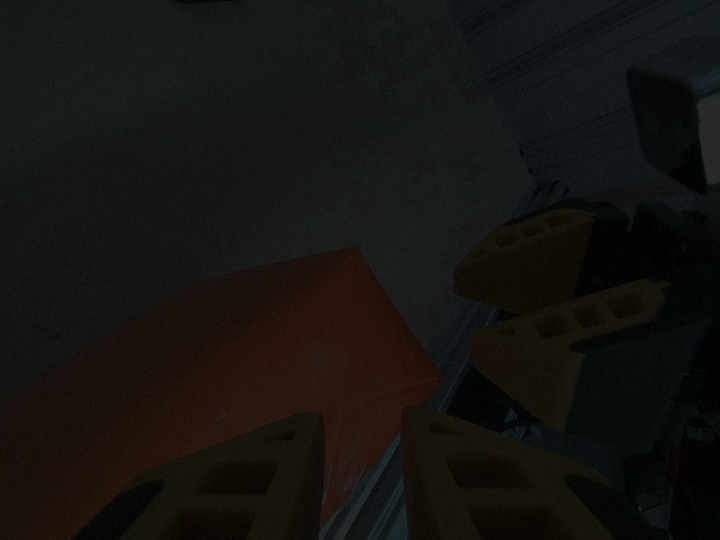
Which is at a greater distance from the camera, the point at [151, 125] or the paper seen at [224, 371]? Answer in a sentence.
I'd go with the point at [151, 125].
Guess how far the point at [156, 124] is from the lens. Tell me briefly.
Roughly 271 mm from the viewpoint.
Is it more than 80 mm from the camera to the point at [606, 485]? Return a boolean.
False
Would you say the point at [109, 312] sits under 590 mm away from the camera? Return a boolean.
True
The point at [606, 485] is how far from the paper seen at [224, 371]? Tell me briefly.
Somewhere around 98 mm.
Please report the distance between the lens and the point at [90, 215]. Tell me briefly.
Looks like 242 mm.
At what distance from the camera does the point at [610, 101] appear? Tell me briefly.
542 mm, roughly.
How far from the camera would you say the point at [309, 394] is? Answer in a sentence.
Its depth is about 137 mm.
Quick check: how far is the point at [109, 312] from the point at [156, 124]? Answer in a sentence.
It's about 118 mm.
